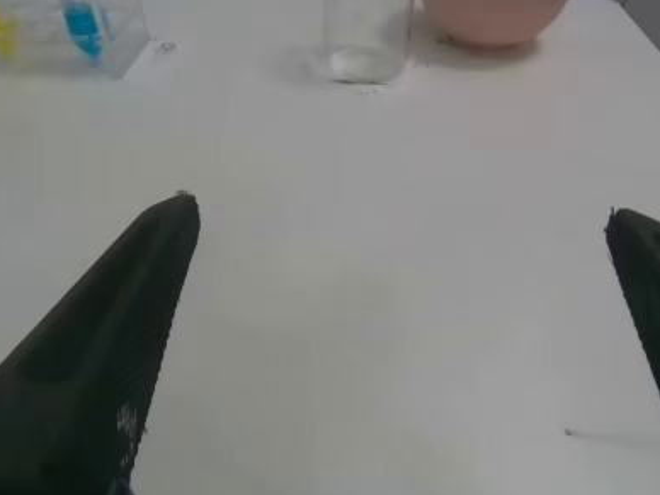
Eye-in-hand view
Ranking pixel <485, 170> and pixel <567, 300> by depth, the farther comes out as pixel <485, 170>.
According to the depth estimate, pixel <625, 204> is 0.348 m from the camera.
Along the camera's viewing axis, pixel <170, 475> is 0.226 m out.
